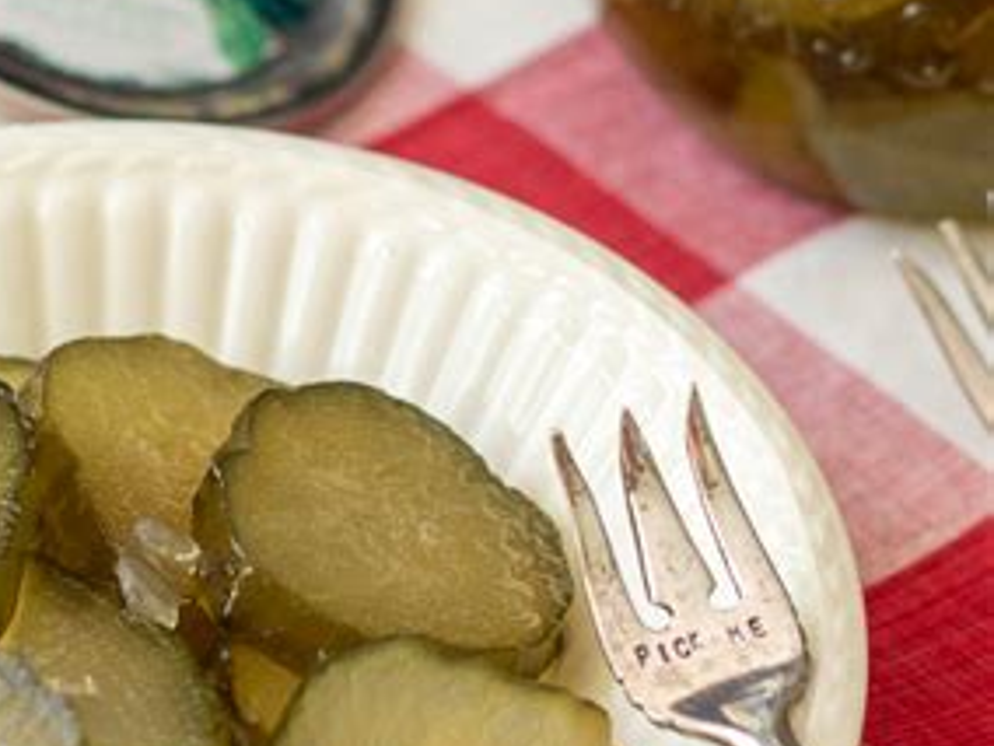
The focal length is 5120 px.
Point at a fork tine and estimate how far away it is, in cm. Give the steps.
Pixel: (600, 562)
Edges: (558, 436), (617, 667)
Apparent size = √((617 - 558)² + (667 - 436)²) = 238 px
True size ≈ 2.3 cm
Depth = focal length · true size / apparent size = 5120 · 2.3 / 238 = 49.5 cm
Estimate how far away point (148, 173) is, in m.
0.537
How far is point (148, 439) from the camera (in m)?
0.503
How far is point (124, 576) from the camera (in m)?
0.499
